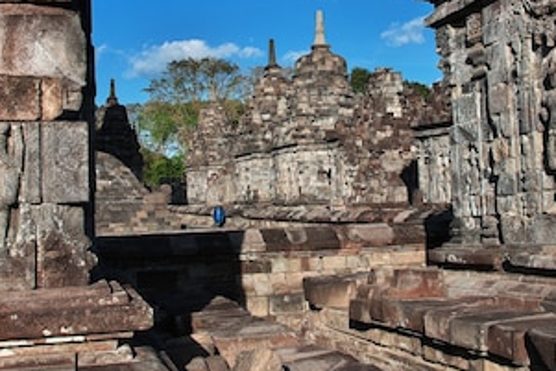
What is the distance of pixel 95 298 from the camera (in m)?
4.79

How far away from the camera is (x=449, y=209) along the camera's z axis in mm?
10978

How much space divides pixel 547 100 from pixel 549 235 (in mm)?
1145

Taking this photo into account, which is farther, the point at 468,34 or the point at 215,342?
the point at 468,34

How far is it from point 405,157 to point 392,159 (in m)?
0.37

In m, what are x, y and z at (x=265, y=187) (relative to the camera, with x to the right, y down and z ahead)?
(-0.43, 0.04, 28.81)

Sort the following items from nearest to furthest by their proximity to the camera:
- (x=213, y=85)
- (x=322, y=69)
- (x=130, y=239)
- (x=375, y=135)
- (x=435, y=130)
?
(x=130, y=239) → (x=435, y=130) → (x=375, y=135) → (x=322, y=69) → (x=213, y=85)

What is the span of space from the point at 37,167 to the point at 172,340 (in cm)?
180

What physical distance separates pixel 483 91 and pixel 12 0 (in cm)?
452

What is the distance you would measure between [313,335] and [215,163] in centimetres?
2673

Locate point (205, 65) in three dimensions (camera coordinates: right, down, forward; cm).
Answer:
(-545, -914, 6271)

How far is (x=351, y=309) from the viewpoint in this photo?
7.56 meters

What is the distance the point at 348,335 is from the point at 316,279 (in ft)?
2.18

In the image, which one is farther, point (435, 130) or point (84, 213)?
point (435, 130)

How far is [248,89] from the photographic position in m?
62.3

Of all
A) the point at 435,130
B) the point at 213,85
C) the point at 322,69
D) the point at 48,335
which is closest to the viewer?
the point at 48,335

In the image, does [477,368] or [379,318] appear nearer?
[477,368]

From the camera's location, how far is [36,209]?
200 inches

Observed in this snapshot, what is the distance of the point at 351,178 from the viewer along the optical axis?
2345 centimetres

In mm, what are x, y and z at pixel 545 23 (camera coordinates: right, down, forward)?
(2295, -1390, 6918)

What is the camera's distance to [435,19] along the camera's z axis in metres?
8.51

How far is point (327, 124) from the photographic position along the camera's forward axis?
26133 millimetres

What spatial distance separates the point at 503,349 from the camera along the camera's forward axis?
5430mm
